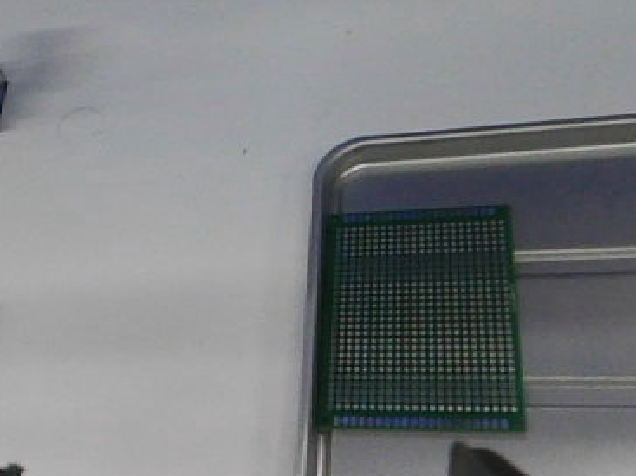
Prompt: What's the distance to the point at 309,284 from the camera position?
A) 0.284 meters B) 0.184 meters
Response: A) 0.284 meters

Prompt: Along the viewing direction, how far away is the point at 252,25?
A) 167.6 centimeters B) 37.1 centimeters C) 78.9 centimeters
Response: B) 37.1 centimeters

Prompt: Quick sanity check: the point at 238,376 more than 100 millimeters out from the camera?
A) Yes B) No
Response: A) Yes

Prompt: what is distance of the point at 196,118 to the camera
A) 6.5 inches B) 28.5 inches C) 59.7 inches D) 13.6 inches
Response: D) 13.6 inches

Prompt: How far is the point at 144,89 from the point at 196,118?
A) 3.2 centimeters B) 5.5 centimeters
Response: A) 3.2 centimeters

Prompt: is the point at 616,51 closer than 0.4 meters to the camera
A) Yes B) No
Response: A) Yes

